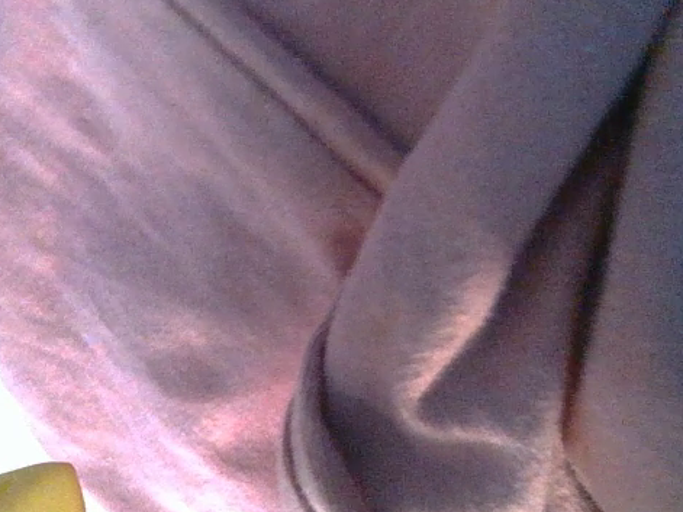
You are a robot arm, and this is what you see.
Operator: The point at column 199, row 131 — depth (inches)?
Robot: approx. 4.1 in
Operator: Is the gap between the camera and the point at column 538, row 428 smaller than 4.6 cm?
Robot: no
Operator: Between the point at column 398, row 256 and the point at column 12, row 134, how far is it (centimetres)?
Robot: approx. 9.8 cm
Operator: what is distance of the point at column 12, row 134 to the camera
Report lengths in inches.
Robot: approx. 5.0 in
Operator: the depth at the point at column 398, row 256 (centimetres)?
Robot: approx. 8.0 cm
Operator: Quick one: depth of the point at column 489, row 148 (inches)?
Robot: approx. 2.8 in
